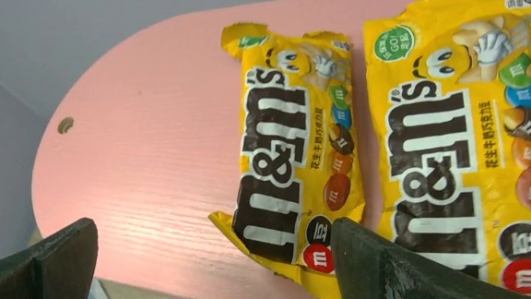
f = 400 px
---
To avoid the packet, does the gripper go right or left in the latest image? left
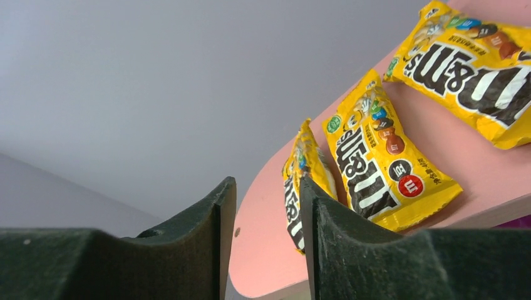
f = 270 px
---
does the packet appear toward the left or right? right
